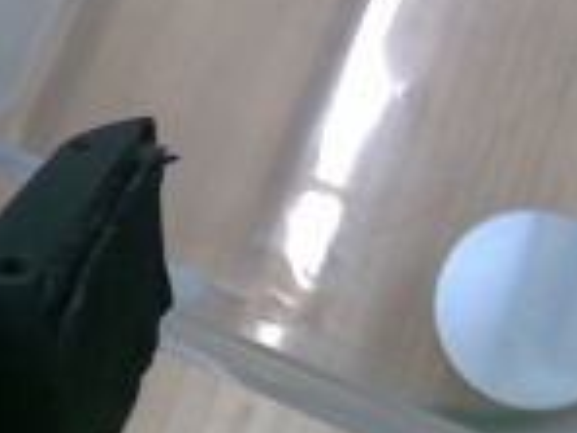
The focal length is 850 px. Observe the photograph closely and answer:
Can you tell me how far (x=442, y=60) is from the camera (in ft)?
0.780

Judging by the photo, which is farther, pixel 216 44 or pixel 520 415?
pixel 216 44

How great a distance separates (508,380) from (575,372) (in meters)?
0.017

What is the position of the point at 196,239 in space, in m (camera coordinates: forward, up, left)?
(0.242, -0.006, 0.025)

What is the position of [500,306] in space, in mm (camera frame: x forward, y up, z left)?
(223, -23, -56)

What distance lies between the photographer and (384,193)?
23.6cm

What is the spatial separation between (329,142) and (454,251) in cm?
4.6

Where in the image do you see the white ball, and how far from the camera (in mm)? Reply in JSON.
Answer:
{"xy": [532, 310], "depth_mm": 221}

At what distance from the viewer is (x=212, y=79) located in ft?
0.813

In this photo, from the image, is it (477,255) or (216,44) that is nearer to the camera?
(477,255)

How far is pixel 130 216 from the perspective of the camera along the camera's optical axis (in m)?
0.088

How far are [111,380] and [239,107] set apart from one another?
0.168 metres

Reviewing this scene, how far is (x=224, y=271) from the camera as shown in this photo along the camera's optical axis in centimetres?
24.0

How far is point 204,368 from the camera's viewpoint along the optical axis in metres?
0.238

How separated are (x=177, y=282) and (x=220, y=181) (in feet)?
0.101

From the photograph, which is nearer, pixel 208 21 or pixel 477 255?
pixel 477 255

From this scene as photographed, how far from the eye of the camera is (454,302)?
0.738 ft

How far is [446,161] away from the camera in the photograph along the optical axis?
0.234 meters
